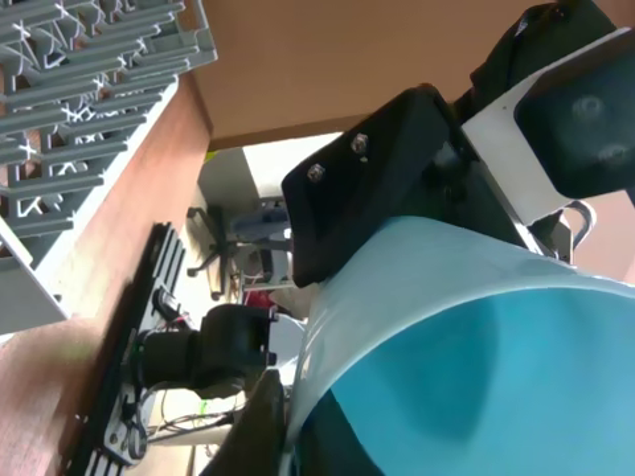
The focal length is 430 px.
1. Can you estimate how far point (68, 443) is from point (492, 168) (m)? Reply in plain English.
Just about 0.407 meters.
2. camera to point (299, 250) longer than camera to point (334, 57)? Write 1 for yes and 0 for no.
0
3. Find the distance between the cup near (506, 357) and the camera. Give it in m. Reply in plain English.
0.130 meters or so.
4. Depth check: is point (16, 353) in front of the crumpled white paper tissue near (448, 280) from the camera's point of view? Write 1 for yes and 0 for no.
I can't see the crumpled white paper tissue here.
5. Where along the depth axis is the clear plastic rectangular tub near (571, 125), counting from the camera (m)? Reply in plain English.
I don't see the clear plastic rectangular tub anywhere in the frame.
